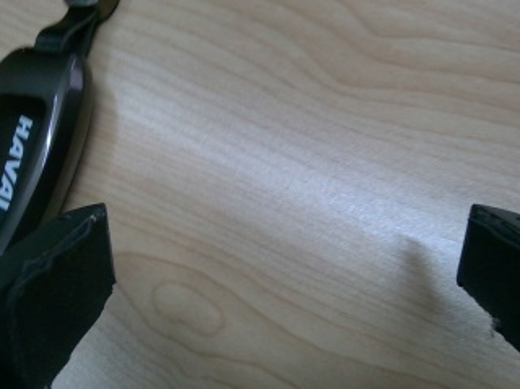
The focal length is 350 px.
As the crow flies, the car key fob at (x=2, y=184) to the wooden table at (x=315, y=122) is 11 cm.
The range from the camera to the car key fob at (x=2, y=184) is 11 cm.
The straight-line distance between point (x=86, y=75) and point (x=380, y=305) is 13 cm.
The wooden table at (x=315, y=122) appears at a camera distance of 13 cm.
